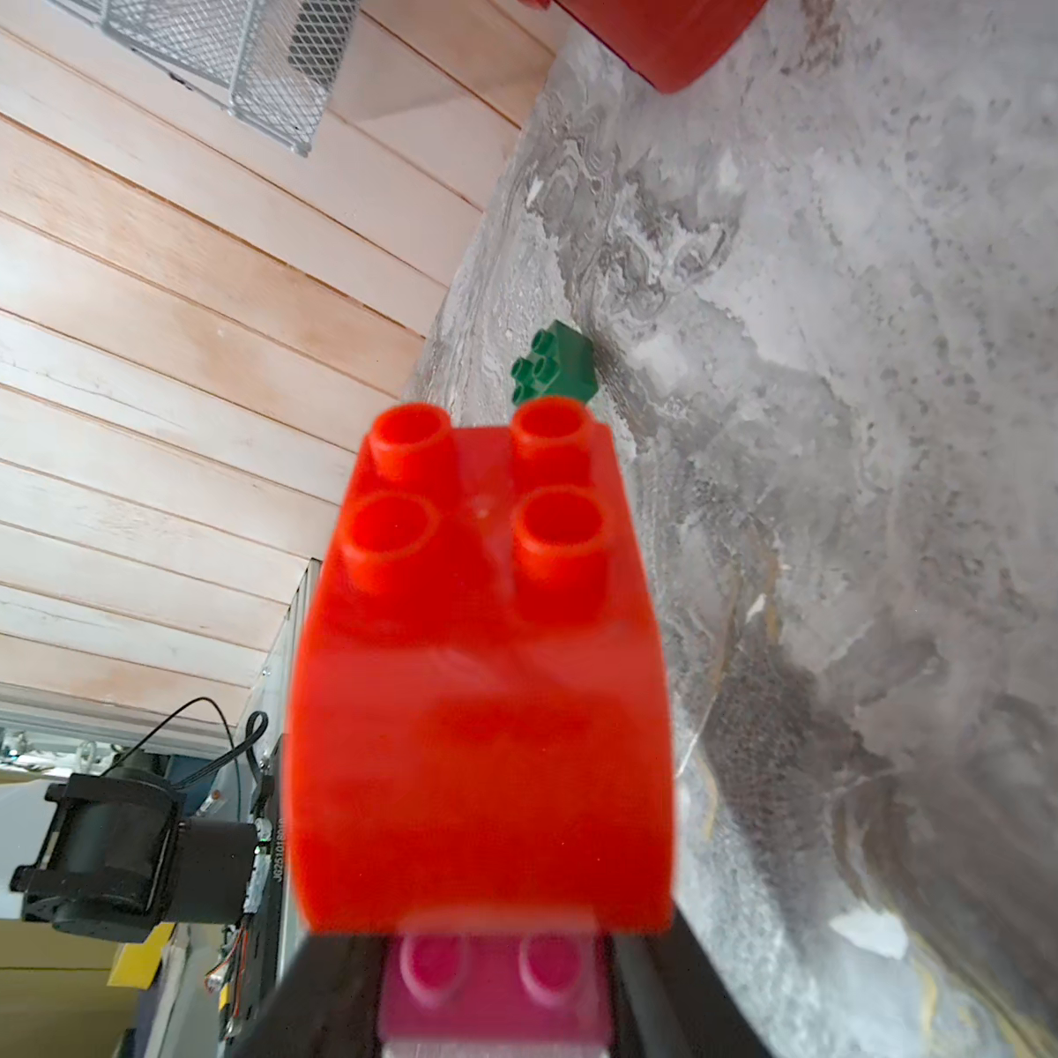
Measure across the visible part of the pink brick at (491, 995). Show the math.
True span ~ 2.5 cm
Endpoints: (382, 995), (609, 995)
Span in pixels = 609 - 382 = 227 px
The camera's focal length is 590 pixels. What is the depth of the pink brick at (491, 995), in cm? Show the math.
Distance = focal length * true span / span in pixels = 590 * 2.5 / 227 = 6.5 cm
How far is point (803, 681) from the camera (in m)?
0.129
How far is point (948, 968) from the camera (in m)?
0.094
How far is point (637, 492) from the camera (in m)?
0.200
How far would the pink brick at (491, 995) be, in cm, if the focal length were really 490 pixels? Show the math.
Distance = focal length * true span / span in pixels = 490 * 2.5 / 227 = 5.4 cm
